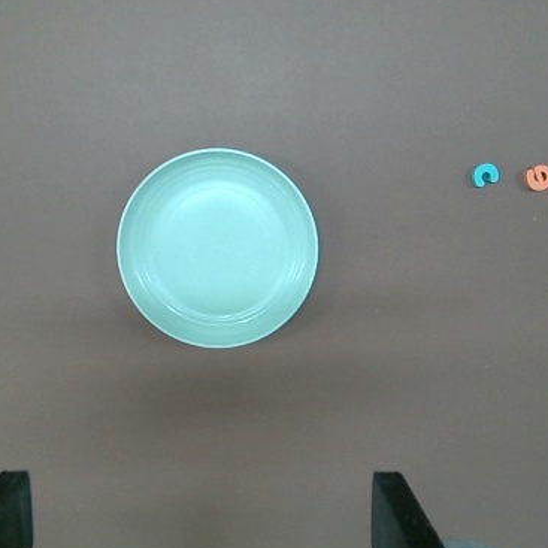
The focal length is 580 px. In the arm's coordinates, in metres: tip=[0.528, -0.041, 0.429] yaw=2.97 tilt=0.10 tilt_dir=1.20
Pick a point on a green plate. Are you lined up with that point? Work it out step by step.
Green plate: pixel (215, 229)
Where the gripper would land: (237, 246)
Gap right in the image ~ -0.021 m
Gap up in the image ~ 0.019 m
Image right, in the arm's axes = (cos(yaw), sin(yaw)) = (cos(2.97), sin(2.97)) = (-0.985, 0.171)
Image up, in the arm's axes = (-sin(yaw), cos(yaw)) = (-0.171, -0.985)
Move = gap right * image right + gap up * image up = -0.021 * (-0.985, 0.171) + 0.019 * (-0.171, -0.985) = (0.017, -0.022) m
Goal = tip + move = (0.528, -0.041) + (0.017, -0.022) = (0.545, -0.063) m
Distance to move = sqrt(0.017**2 + (-0.022)**2) = 0.028 m
Lined up (within 0.02 m)? 0.028 >= 0.02, so no
